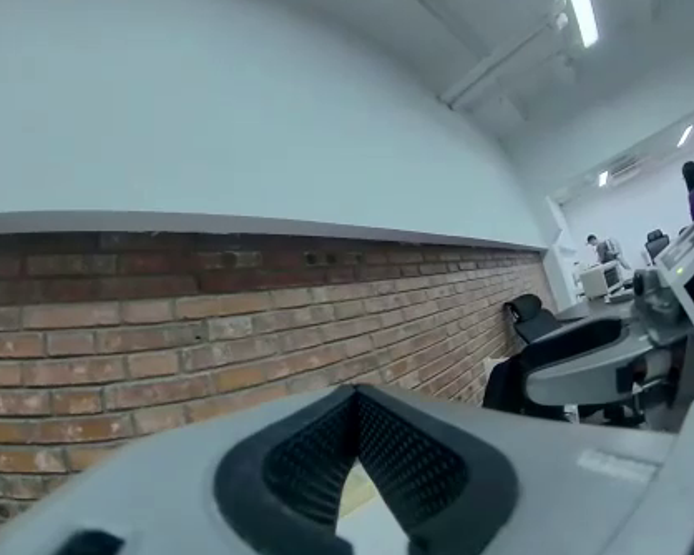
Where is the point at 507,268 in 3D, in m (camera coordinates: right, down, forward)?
(1.234, -0.062, 1.744)

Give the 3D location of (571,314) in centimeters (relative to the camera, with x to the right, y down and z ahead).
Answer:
(182.5, 32.2, 163.4)

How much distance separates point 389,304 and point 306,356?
37.2 cm

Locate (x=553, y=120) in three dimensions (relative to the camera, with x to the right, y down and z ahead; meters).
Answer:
(2.613, -1.947, 2.283)

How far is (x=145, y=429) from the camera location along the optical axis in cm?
39.1

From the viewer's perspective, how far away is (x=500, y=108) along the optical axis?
7.556 feet

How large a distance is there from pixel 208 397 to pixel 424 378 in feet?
2.361

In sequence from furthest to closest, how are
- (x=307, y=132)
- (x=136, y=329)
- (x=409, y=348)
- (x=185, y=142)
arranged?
(x=409, y=348) > (x=307, y=132) > (x=185, y=142) > (x=136, y=329)

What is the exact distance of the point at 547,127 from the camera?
2368 mm

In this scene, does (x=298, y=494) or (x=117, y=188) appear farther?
(x=117, y=188)

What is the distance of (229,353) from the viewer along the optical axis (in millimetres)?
548

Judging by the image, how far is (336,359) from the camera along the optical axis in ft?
2.313

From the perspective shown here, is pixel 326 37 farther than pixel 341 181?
Yes

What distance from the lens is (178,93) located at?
49.6 centimetres

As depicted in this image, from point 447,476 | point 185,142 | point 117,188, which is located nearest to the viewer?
point 447,476

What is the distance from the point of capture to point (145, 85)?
441mm

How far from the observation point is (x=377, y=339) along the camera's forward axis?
32.06 inches

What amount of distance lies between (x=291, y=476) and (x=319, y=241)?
75.8 centimetres

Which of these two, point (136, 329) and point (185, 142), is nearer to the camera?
point (136, 329)

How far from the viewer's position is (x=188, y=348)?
498mm

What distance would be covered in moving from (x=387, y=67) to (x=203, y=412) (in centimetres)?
205.7

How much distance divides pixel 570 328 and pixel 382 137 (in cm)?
104.2

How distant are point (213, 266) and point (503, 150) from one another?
3.715 meters
